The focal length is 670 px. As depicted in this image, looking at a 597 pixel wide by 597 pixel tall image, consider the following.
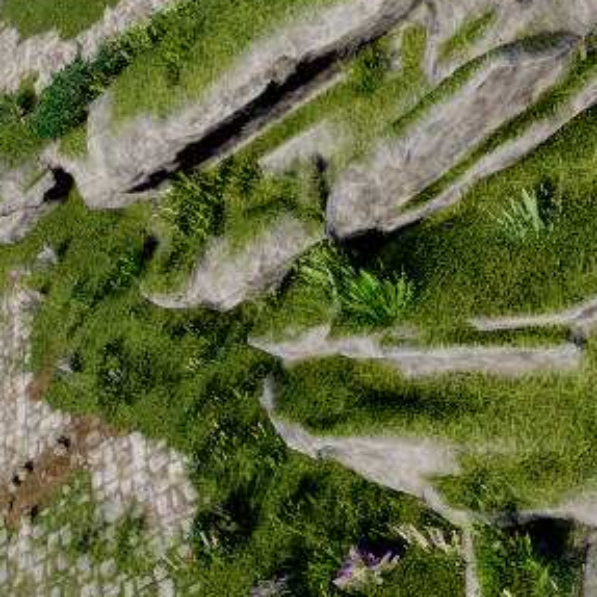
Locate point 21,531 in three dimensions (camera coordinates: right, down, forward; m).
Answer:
(-5.23, 4.40, 11.45)

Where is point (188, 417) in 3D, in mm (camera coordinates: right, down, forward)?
(-1951, 2090, 11319)

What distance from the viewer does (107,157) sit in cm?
1266

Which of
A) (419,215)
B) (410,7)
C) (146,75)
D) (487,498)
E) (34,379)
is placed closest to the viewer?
(487,498)

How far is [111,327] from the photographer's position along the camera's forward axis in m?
13.2

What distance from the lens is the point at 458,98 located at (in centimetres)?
770

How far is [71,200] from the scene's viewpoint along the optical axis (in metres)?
16.4

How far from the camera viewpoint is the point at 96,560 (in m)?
10.3

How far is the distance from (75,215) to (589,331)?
12.8m

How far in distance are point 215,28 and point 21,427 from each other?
28.0 ft

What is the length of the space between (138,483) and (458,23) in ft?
26.4

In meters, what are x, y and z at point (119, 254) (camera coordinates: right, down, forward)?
(-3.97, -0.92, 14.44)

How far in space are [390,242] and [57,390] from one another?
26.7 ft

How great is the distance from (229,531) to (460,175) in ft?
19.0

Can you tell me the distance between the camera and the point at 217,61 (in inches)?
415

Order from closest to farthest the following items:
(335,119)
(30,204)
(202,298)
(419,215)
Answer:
(419,215)
(335,119)
(202,298)
(30,204)

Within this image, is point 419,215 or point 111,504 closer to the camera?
point 419,215

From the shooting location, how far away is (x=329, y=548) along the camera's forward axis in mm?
8471

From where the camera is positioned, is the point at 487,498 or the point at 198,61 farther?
the point at 198,61

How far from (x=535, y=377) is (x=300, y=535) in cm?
413

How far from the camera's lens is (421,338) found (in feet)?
23.5

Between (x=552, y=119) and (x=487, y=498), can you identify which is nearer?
(x=487, y=498)

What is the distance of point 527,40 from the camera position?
8134mm
